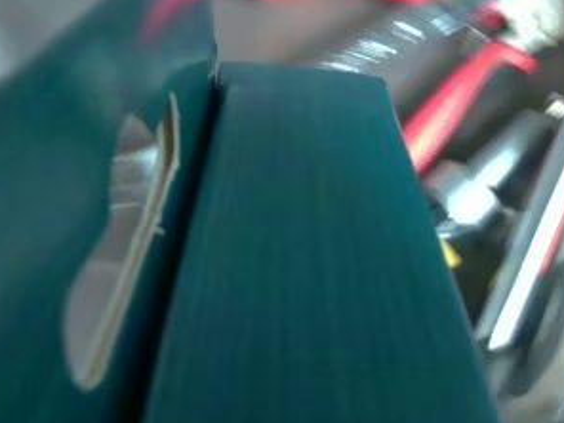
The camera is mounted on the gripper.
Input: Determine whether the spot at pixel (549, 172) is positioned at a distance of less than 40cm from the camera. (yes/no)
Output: Yes.
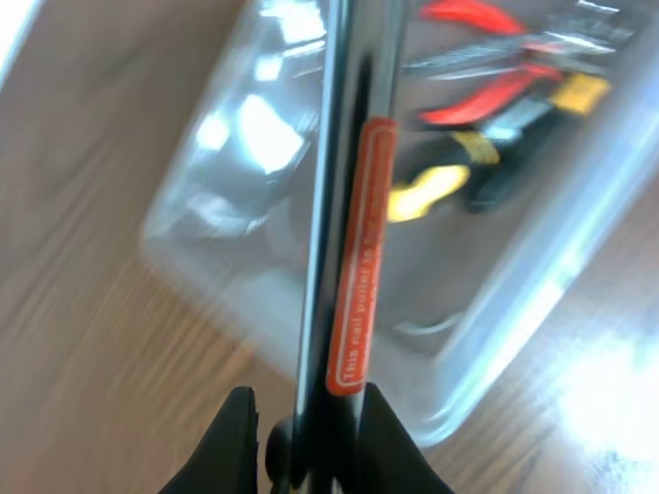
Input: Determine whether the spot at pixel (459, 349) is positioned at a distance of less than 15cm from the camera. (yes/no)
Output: No.
